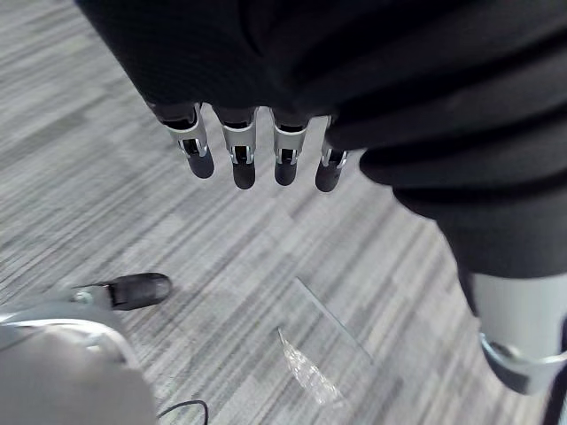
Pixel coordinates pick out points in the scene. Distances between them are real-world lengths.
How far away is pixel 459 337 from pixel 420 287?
20.1 cm

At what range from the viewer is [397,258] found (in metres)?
0.801

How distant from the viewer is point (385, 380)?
27.53 inches

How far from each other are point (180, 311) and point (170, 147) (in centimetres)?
37.6

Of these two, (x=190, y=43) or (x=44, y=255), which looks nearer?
(x=190, y=43)

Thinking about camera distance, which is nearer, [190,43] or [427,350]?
[190,43]

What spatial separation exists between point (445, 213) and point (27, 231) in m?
0.701

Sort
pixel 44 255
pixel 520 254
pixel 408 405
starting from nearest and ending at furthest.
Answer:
pixel 520 254 → pixel 44 255 → pixel 408 405

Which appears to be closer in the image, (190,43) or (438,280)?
(190,43)

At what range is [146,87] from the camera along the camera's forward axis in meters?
0.090

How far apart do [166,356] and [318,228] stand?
0.449m

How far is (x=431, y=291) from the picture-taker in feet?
2.689

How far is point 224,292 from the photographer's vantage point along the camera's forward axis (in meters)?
0.605

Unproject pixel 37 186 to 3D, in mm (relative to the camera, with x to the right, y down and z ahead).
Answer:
(-508, -69, 539)

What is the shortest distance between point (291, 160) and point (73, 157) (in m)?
0.618

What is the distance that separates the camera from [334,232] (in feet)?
2.431

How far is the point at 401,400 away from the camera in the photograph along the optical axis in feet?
2.308

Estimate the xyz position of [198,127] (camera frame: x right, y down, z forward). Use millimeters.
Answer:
(-46, -46, 135)

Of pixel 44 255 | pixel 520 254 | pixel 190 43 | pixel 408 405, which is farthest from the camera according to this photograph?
pixel 408 405

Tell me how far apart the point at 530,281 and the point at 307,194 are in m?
0.636

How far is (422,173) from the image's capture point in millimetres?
74

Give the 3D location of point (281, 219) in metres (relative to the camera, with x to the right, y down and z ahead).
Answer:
(-0.025, -0.004, 0.693)

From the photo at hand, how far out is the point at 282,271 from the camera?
0.662 meters
